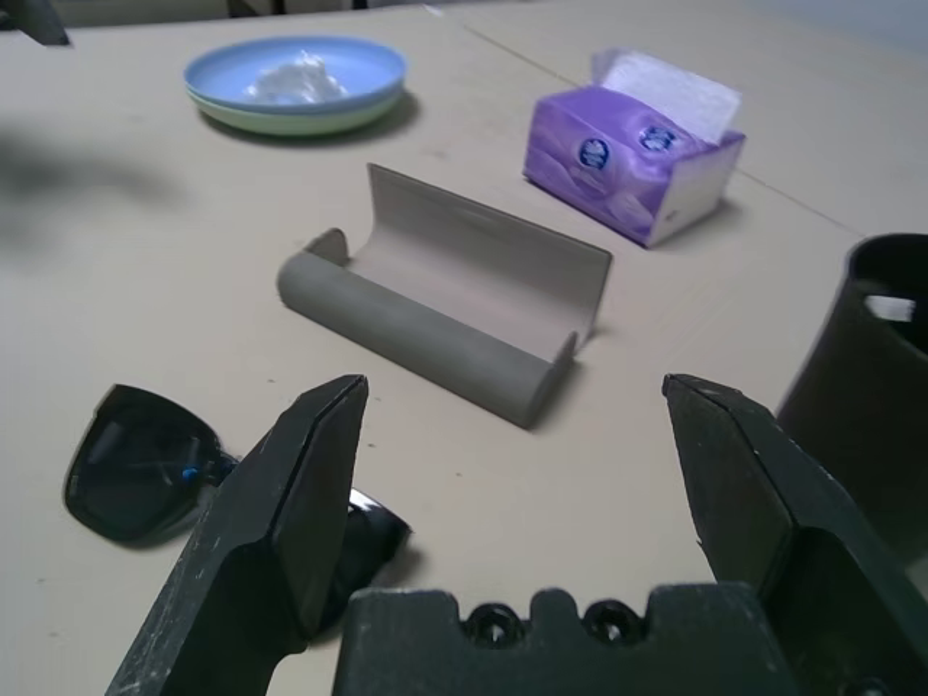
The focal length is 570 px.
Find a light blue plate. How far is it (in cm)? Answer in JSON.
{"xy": [369, 68], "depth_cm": 54.6}
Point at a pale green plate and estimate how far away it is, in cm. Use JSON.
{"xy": [268, 123], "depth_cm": 43.7}
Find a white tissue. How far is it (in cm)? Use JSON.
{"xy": [701, 105], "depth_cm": 35.9}
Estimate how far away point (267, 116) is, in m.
0.431
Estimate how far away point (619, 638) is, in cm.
5.9
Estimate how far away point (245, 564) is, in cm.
7.4
